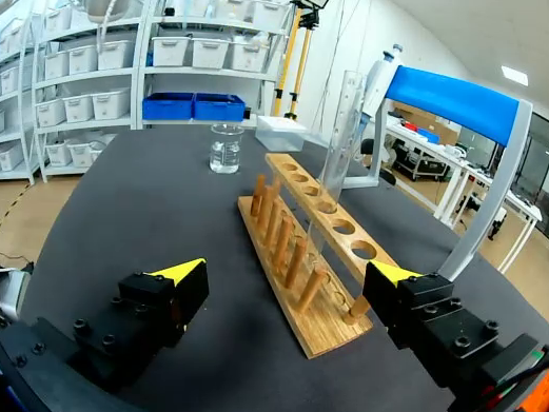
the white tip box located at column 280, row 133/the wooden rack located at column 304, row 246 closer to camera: wooden rack
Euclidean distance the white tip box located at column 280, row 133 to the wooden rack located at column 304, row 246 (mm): 429
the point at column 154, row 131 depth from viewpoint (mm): 583
